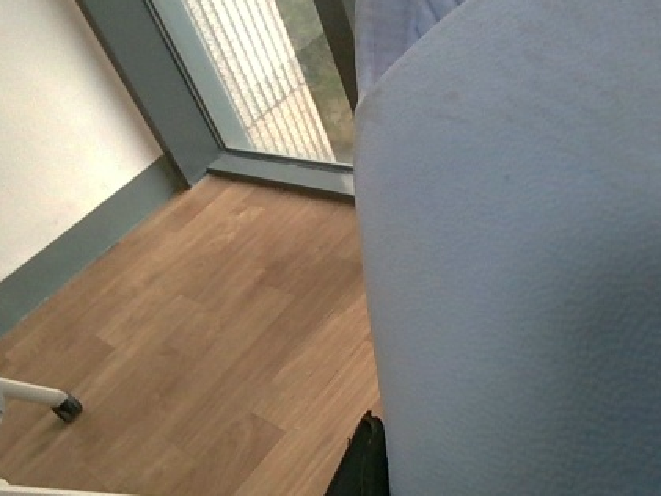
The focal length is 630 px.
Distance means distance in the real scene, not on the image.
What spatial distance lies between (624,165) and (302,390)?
34.51 inches

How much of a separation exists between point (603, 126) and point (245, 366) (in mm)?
969

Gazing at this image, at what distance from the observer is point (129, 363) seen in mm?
1114

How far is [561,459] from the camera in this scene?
61 mm

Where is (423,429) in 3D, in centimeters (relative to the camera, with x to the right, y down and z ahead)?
(1.1, 2.1, 7.1)

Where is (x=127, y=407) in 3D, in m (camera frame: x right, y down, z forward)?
(-0.334, 0.263, 1.019)

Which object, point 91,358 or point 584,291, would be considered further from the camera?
point 91,358

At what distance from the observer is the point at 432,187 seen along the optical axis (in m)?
0.073

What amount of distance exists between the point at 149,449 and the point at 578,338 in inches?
37.85

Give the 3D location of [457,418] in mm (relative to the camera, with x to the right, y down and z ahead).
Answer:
(14, 19, 67)

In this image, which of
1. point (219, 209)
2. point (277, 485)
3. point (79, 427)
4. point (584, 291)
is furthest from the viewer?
point (219, 209)

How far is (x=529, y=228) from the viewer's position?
0.210ft

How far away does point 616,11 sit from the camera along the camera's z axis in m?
0.065

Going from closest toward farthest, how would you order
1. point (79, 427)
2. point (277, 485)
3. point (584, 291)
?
1. point (584, 291)
2. point (277, 485)
3. point (79, 427)

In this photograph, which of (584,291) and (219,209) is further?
(219,209)

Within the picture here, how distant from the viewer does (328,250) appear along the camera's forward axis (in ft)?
3.850

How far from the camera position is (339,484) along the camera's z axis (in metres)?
0.069

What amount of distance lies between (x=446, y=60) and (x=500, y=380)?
0.038 meters

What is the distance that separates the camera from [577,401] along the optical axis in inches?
2.37

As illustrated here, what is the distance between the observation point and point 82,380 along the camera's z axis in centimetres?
112.2

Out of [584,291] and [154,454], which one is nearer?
[584,291]

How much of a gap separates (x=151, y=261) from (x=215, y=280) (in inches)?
9.18

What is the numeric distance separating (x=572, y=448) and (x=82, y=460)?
1.035 meters
